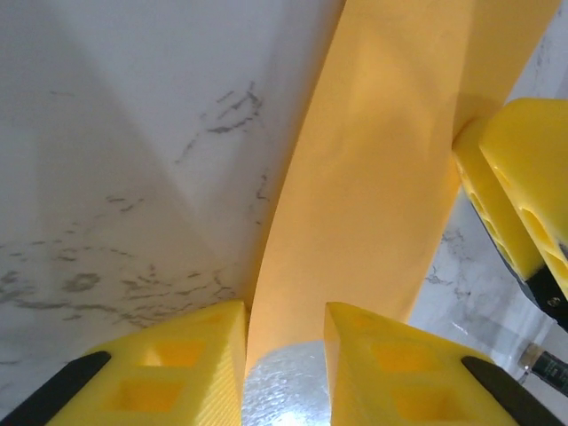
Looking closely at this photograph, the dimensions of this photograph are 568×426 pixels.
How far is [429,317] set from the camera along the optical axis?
7.39 inches

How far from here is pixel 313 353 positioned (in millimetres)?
128

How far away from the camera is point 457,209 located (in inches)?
6.08

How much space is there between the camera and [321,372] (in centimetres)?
13.7

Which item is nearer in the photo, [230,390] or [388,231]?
[230,390]

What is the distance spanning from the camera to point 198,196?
0.240ft

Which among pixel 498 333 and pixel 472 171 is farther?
pixel 498 333

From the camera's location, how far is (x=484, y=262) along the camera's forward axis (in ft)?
0.684

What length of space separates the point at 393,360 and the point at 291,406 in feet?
0.257

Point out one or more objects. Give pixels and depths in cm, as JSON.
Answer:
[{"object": "paper", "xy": [382, 177], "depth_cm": 10.9}]

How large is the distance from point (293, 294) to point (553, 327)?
2.181 feet

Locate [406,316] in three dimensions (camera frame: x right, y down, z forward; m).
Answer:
(0.059, 0.050, 0.166)

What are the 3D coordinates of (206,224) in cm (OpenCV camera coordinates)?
(-1.7, 0.3, 7.7)

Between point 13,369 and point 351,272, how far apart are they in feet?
0.305

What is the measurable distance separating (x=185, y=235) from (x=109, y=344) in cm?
2.6

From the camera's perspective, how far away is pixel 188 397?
0.172ft

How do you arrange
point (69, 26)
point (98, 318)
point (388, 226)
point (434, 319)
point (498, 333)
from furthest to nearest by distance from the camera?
point (498, 333)
point (434, 319)
point (388, 226)
point (98, 318)
point (69, 26)

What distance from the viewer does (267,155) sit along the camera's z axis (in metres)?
0.080
